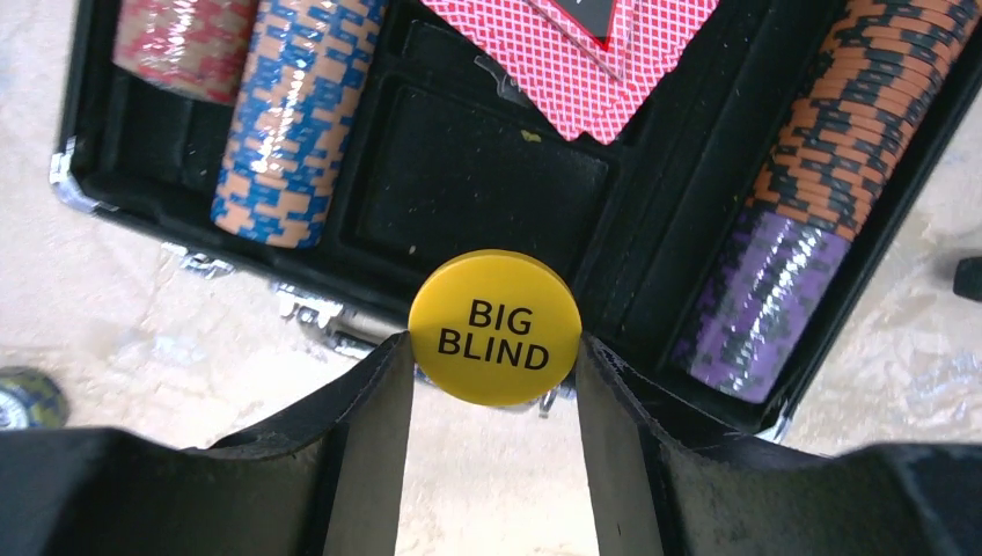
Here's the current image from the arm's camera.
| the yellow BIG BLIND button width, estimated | 4.9 centimetres |
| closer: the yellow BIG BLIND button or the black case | the yellow BIG BLIND button |
